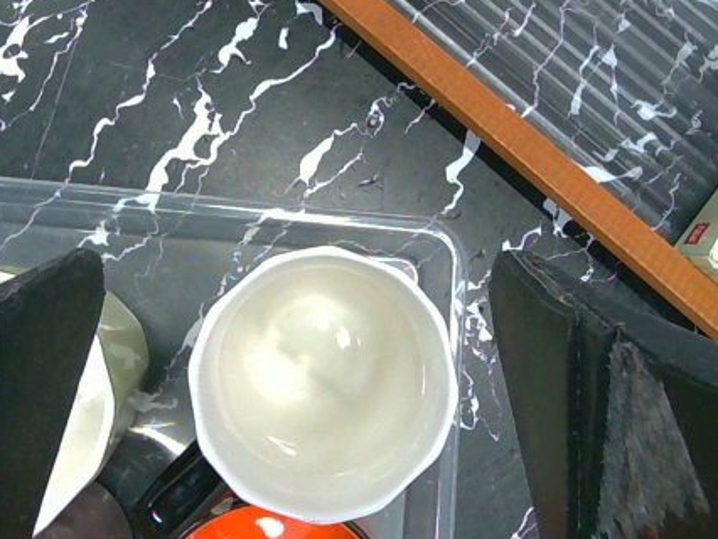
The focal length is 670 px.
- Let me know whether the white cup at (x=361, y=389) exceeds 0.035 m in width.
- Yes.
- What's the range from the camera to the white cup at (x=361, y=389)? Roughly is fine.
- I'd estimate 23 cm.
